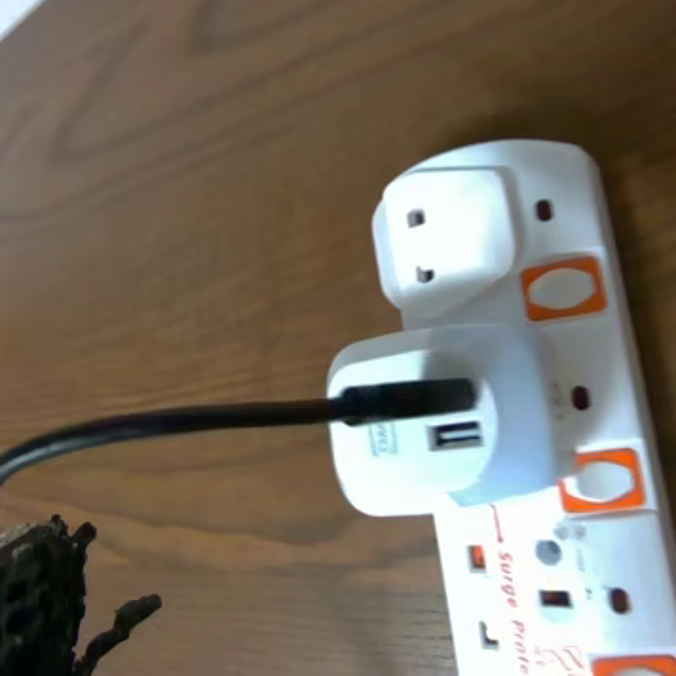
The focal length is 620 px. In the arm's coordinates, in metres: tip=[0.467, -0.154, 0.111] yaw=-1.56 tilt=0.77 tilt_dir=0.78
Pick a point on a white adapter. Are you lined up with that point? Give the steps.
White adapter: at (530, 469)
Spot straight below the gripper: (524, 496)
Offset right in the image ≈ 0.002 m
Offset up in the image ≈ 0.007 m
Image right, in the arm's axes = (cos(yaw), sin(yaw)) = (cos(-1.56), sin(-1.56)) = (0.011, -1.000)
Image up, in the arm's axes = (-sin(yaw), cos(yaw)) = (1.000, 0.011)
Move = offset right × image right + offset up × image up = 0.002 × (0.011, -1.000) + 0.007 × (1.000, 0.011) = (0.007, -0.002) m
Goal = tip + move = (0.467, -0.154) + (0.007, -0.002) = (0.474, -0.156) m
Distance to move = √(0.007² + (-0.002)²) = 0.007 m
Lined up (within 0.02 m)? 0.007 < 0.02, so yes
